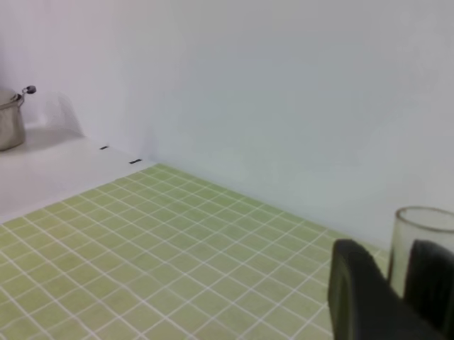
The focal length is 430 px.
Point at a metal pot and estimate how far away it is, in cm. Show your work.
Position in the image: (11, 100)
Endpoints: (18, 93), (18, 145)
Span in the image = 145 - 93 = 52 px
Real span ≈ 14.5 cm
Depth = focal length · real span / span in the image = 430 · 14.5 / 52 = 119.9 cm
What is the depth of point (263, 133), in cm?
81.0
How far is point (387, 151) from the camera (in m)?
0.659
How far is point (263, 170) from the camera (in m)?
0.840
